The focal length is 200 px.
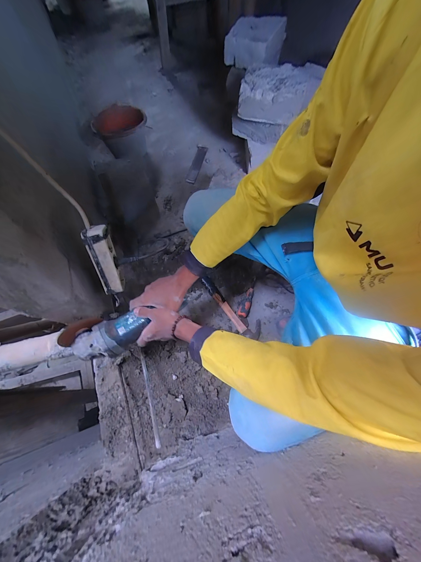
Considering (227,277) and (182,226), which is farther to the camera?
(182,226)

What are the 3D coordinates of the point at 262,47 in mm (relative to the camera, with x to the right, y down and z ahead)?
(236, -1067, 922)

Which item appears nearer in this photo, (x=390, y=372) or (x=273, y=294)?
(x=390, y=372)

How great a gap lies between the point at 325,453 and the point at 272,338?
1.342ft

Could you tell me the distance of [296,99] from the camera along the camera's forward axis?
75.3 centimetres

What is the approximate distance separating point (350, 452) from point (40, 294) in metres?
0.56

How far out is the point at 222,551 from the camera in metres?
0.17

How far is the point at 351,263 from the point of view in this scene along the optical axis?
279 mm

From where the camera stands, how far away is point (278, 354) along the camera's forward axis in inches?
11.48

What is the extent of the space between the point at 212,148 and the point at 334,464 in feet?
4.09

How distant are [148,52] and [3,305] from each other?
234.6cm

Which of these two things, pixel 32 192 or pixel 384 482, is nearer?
pixel 384 482

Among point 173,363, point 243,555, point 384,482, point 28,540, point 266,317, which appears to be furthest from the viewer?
point 266,317

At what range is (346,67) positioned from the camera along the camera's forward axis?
20.5 cm

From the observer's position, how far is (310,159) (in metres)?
0.27

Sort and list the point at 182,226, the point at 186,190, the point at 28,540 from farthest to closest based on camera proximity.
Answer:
the point at 186,190
the point at 182,226
the point at 28,540

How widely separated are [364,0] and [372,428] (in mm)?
401

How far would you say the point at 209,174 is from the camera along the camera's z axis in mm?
1014

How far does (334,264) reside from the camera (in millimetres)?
307

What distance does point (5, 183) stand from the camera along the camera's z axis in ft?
1.15

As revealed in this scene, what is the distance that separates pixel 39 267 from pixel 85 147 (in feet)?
3.36

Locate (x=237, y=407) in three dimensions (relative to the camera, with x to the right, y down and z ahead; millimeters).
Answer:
(42, 200, 319)

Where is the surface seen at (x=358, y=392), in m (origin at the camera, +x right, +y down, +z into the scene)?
(0.145, 0.110, 0.198)
